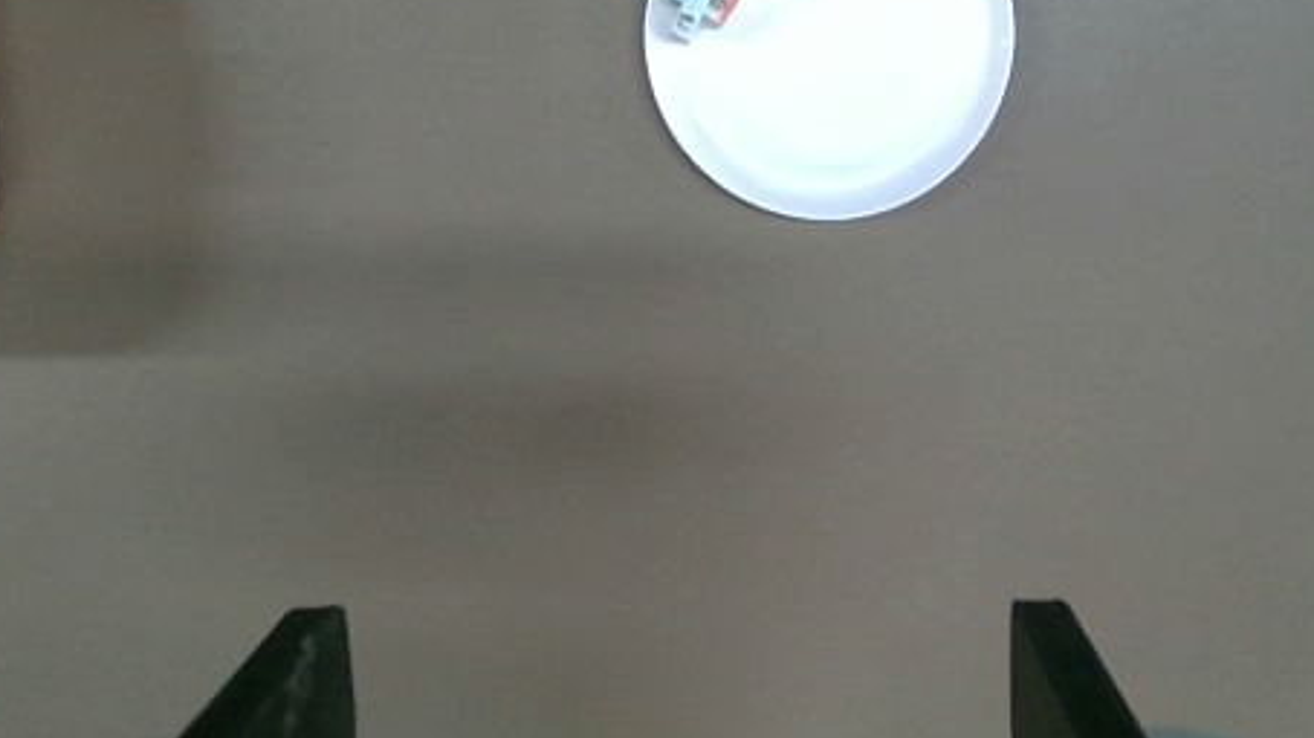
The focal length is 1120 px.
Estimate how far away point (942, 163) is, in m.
0.58
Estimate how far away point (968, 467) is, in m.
0.60
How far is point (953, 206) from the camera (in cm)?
58.9
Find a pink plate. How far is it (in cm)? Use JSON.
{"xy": [878, 82], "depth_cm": 57.9}
